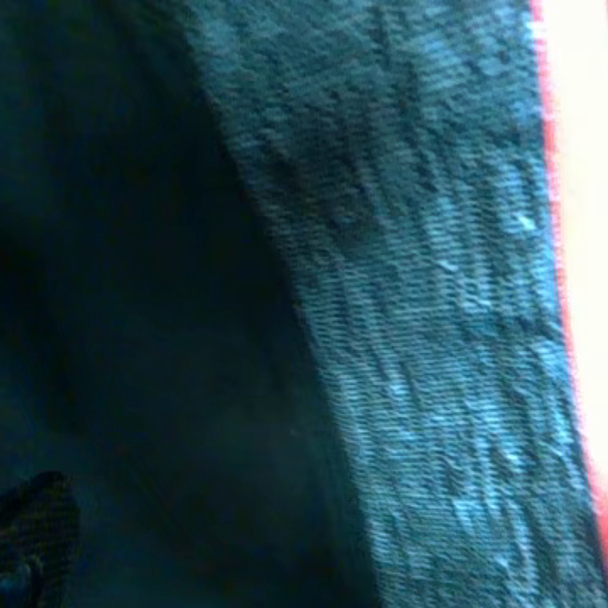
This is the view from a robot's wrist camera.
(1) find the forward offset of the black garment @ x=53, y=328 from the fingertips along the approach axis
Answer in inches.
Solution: 0.8 in
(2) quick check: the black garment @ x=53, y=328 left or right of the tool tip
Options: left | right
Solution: left
